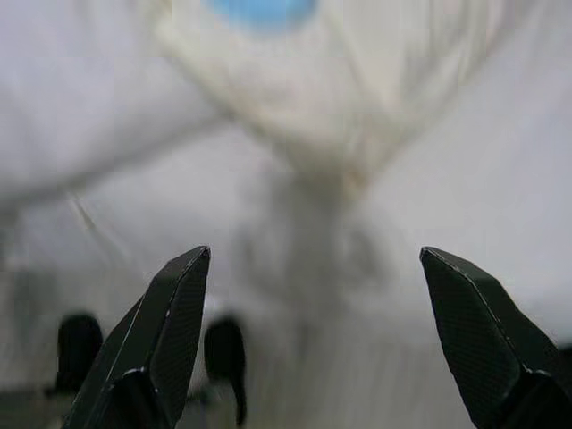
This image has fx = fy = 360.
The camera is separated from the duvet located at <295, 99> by 0.21m.
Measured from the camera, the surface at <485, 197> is 0.24m away.
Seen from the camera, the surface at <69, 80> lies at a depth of 0.19m.
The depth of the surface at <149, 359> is 0.07m.
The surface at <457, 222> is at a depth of 0.25m.
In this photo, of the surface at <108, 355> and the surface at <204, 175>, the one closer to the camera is the surface at <108, 355>.
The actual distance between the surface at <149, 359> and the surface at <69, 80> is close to 0.18m.
